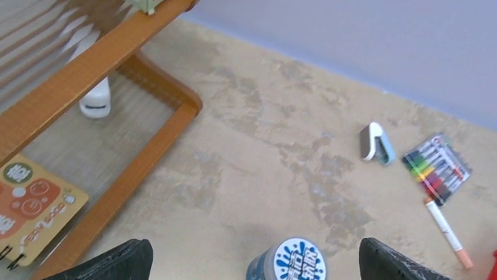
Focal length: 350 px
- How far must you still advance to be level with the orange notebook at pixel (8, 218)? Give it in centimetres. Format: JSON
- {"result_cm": 10}
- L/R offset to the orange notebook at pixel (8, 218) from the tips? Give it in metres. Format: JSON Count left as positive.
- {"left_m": 0.22}
